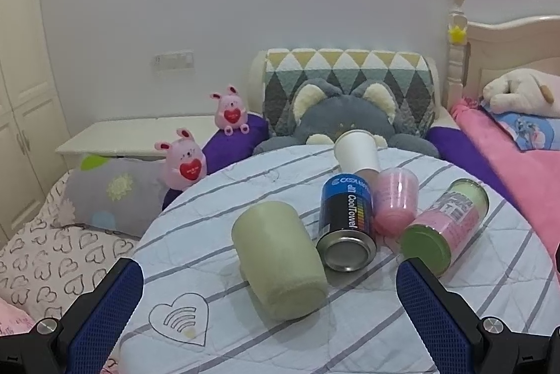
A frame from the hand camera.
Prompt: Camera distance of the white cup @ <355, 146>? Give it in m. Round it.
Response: 0.45 m

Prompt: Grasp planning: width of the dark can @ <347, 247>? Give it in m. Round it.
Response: 0.06 m

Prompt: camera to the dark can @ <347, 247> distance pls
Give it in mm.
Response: 296 mm

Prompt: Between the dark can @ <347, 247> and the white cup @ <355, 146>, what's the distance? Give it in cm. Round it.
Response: 20 cm

